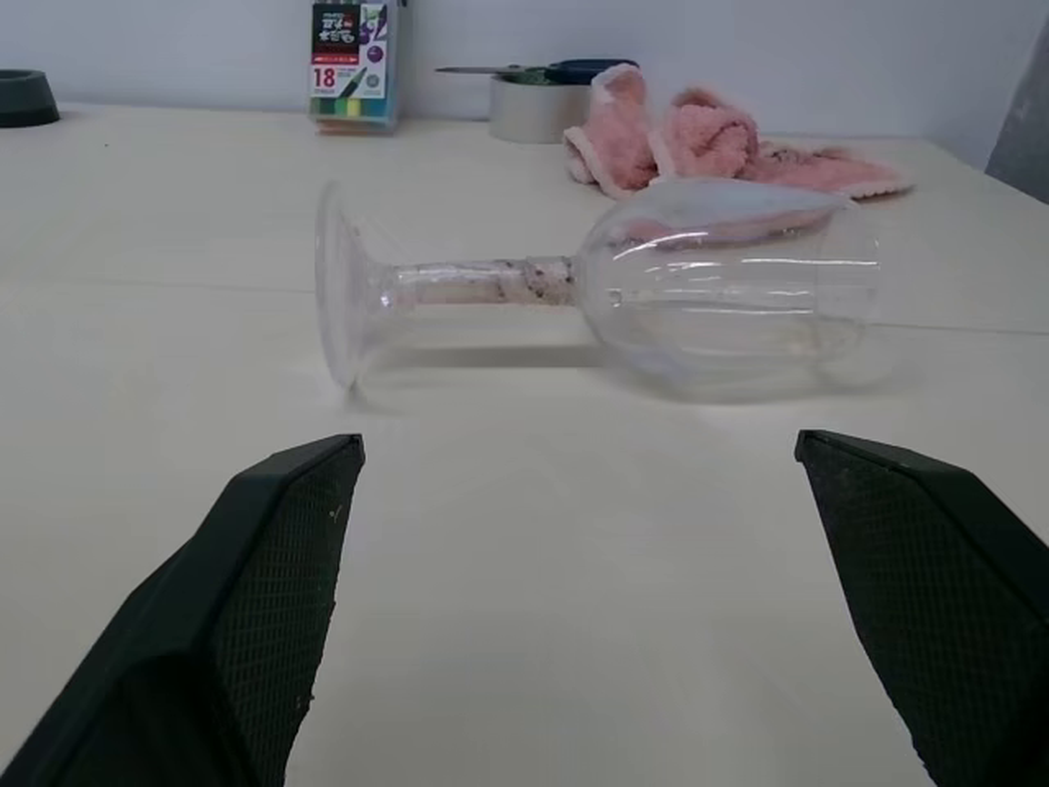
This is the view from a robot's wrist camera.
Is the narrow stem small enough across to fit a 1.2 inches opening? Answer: yes
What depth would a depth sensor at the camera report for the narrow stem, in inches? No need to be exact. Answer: 9 inches
